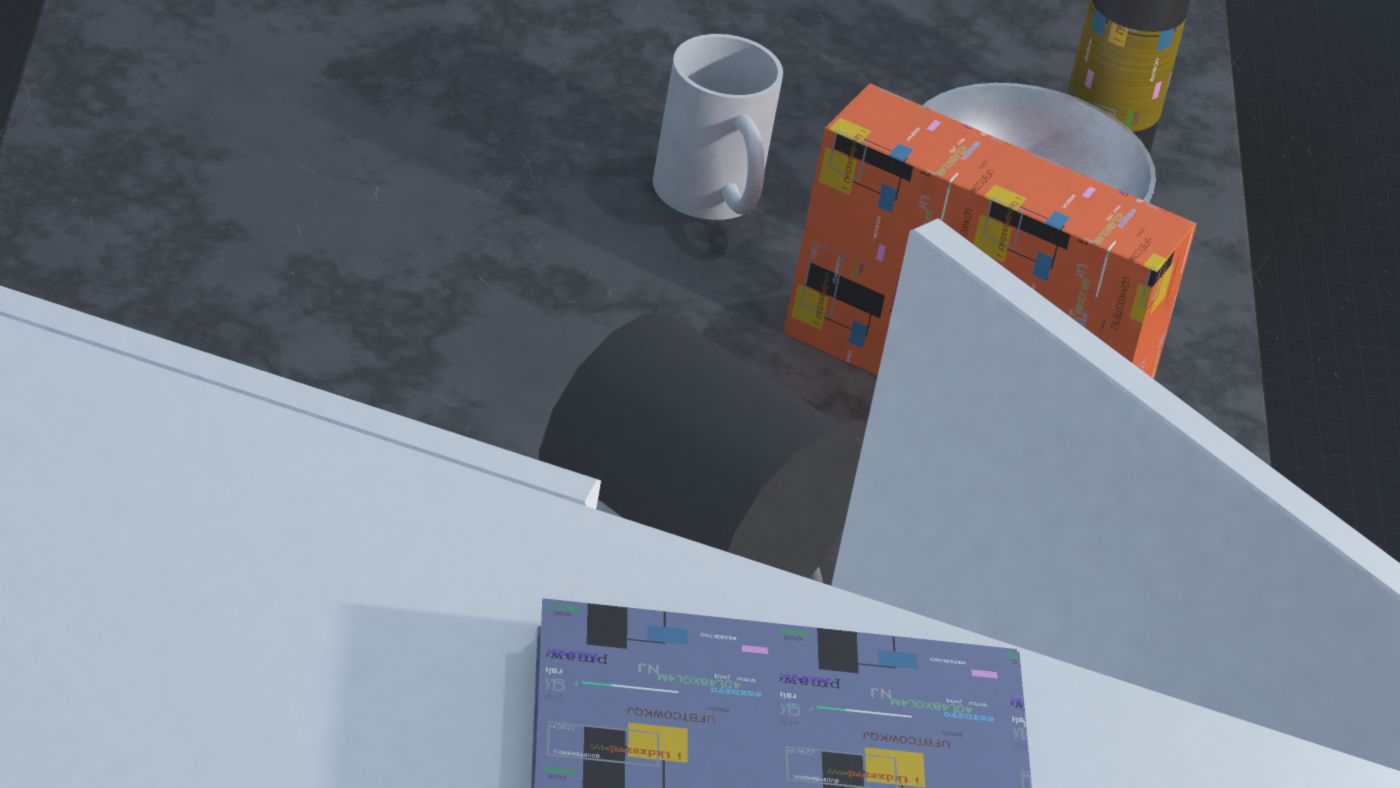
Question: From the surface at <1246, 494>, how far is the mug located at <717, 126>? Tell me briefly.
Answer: Around 1.13 m, point to point.

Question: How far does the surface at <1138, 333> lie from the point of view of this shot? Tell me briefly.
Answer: That's 2.31 m.

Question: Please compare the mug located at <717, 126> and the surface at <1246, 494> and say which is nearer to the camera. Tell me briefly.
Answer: The surface at <1246, 494>, by the look of it.

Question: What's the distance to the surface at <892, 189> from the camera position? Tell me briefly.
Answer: Looks like 2.35 m.

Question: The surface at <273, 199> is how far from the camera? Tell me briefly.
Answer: Around 2.47 m.

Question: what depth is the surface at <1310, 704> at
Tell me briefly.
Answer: Around 1.39 m.

